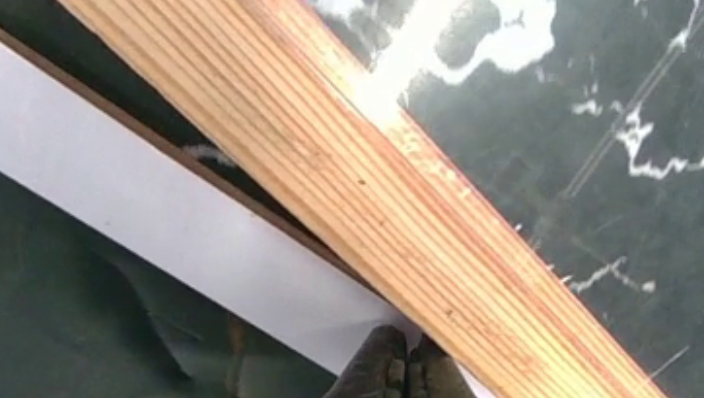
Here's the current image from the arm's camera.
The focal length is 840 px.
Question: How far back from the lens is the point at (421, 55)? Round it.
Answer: Close to 0.13 meters.

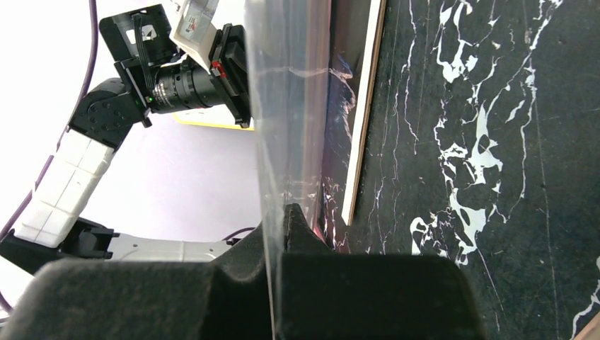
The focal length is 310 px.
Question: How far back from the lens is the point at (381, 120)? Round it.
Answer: Close to 0.25 meters.

